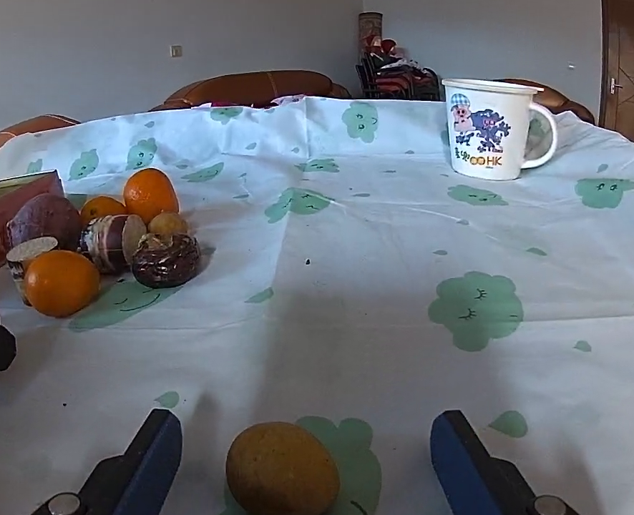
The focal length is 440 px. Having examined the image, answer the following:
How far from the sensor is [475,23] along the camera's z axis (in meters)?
3.811

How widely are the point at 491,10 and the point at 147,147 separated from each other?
14.384 feet

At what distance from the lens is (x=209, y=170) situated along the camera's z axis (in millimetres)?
474

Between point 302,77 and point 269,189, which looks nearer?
point 269,189

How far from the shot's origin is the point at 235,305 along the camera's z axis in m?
0.200

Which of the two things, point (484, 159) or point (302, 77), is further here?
point (302, 77)

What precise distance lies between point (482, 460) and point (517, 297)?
132mm

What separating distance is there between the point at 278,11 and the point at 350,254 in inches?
156.72

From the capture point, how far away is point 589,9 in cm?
309.2

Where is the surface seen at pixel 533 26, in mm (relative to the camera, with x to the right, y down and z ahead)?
(2098, -2306, 3484)

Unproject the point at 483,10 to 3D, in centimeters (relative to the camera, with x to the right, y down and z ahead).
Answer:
(167.1, -253.1, 370.7)

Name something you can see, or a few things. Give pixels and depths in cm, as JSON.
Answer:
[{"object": "white cartoon mug", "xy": [496, 128], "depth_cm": 38.5}, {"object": "small yellow-brown fruit", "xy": [283, 471], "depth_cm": 9.4}, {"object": "round table", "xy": [514, 253], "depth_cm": 24.5}]

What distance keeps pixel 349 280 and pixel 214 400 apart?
9.9 centimetres

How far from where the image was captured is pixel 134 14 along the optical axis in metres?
2.514

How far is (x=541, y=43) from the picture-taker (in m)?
3.505

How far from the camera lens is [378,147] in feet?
1.654

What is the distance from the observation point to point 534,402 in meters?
0.133

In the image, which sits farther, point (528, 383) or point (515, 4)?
point (515, 4)
